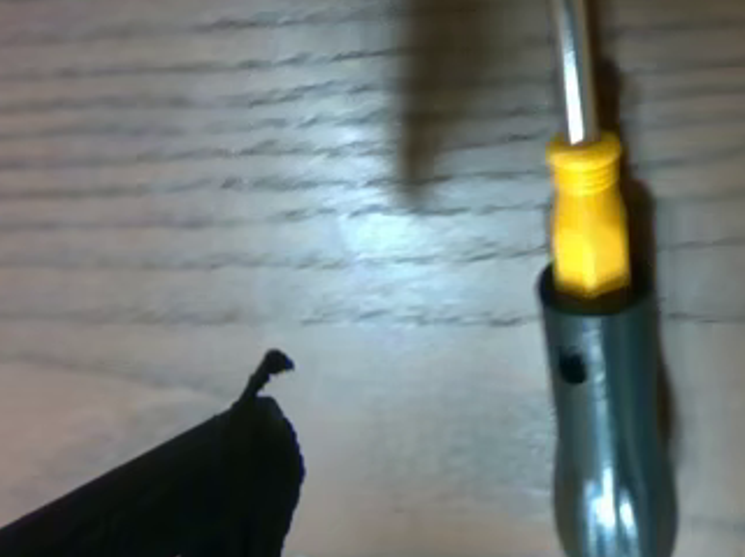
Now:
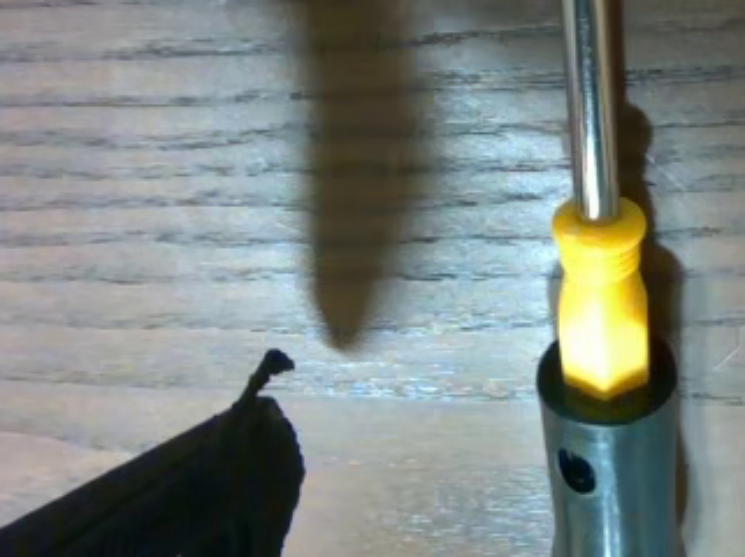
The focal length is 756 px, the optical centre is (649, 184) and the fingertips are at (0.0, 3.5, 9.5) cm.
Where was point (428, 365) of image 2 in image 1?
[445, 294]
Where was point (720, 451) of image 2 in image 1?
[696, 369]
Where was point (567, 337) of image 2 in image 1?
[559, 244]
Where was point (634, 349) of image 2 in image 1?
[615, 252]
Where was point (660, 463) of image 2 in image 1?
[642, 359]
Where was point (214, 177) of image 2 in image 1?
[271, 129]
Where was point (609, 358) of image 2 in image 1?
[594, 258]
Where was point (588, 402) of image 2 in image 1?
[579, 299]
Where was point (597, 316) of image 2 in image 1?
[583, 222]
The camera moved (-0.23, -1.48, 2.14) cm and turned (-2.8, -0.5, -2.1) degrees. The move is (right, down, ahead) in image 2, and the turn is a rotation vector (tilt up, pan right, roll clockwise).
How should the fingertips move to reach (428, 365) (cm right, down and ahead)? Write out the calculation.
Same point in image 1: (445, 294)
Lens distortion: small
Corrected for the turn = (445, 294) rotated by (2.8, 0.5, 2.1) degrees = (450, 249)
Parallax in y = 249 − 365 = -116 px
Pixels from centre = 249 − 184 = 65 px
Depth = (focal length × move down − pixels from centre × move ahead) ÷ parallax = (756 × (-1.48) − 65 × 2.14) ÷ (-116) = (-1118.88 − 139.1) ÷ (-116) = -1257.98 ÷ (-116) = 10.8 cm
Right of the camera = (x − centre x) × depth ÷ focal length = (428 − 649) × 10.8 ÷ 756 = -3.2 cm
Down from the camera = (y − centre y) × depth ÷ focal length = (365 − 184) × 10.8 ÷ 756 = 2.6 cm
Offset = (right, down, depth) − fingertips = (-3.2, 2.6, 10.8) − (0.0, 3.5, 9.5) = (-3.2, -0.9, 1.3) cm
Would closing now pinch that exact spot? no
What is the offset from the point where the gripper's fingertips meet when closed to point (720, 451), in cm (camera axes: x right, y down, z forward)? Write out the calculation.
Same point in image 1: (696, 369)
Lens distortion: small
Corrected for the turn = (696, 369) rotated by (2.8, 0.5, 2.1) degrees = (696, 332)
Parallax in y = 332 − 451 = -119 px
Pixels from centre = 332 − 184 = 148 px
Depth = (focal length × move down − pixels from centre × move ahead) ÷ parallax = (756 × (-1.48) − 148 × 2.14) ÷ (-119) = (-1118.88 − 316.72) ÷ (-119) = -1435.6 ÷ (-119) = 12.1 cm
Right of the camera = (x − centre x) × depth ÷ focal length = (720 − 649) × 12.1 ÷ 756 = 1.1 cm
Down from the camera = (y − centre y) × depth ÷ focal length = (451 − 184) × 12.1 ÷ 756 = 4.3 cm
Offset = (right, down, depth) − fingertips = (1.1, 4.3, 12.1) − (0.0, 3.5, 9.5) = (1.1, 0.8, 2.6) cm
Would closing now pinch that exact spot? no
